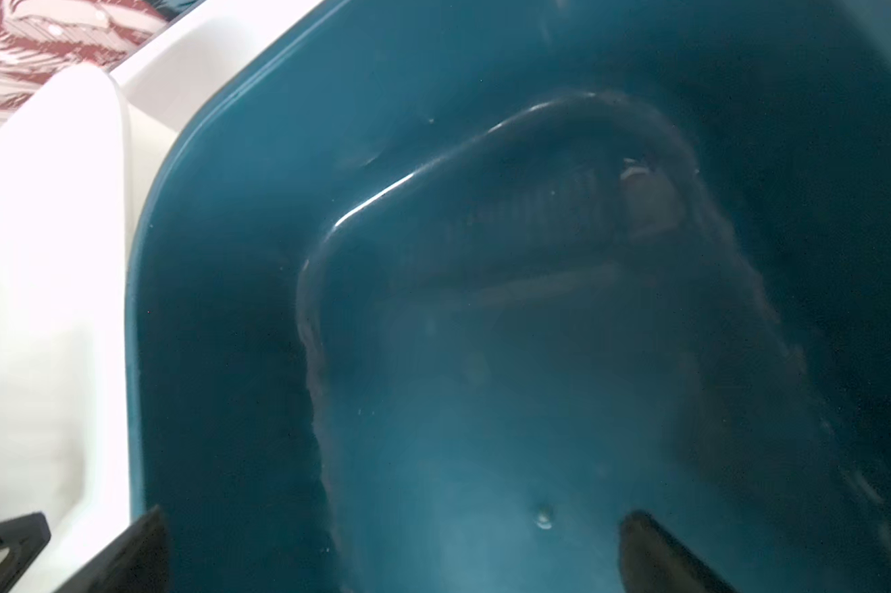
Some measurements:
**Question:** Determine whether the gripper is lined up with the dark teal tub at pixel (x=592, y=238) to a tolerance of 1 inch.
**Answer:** No

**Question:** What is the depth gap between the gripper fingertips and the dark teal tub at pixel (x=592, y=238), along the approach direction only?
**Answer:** Close to 6.9 centimeters.

